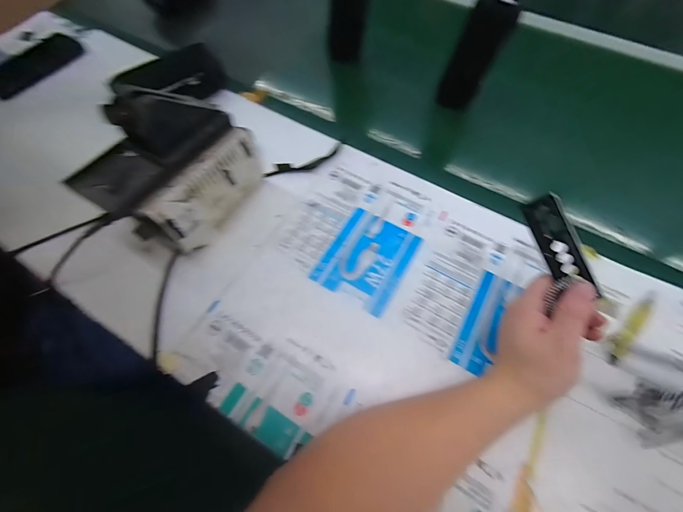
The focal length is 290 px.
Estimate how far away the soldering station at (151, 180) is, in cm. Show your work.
Edge pixels: (103, 105), (252, 192)
Actual size: about 19.4 cm
Apparent size = sqrt((252 - 103)^2 + (192 - 105)^2) = 173 px
Depth = focal length * actual size / apparent size = 290 * 19.4 / 173 = 32.5 cm
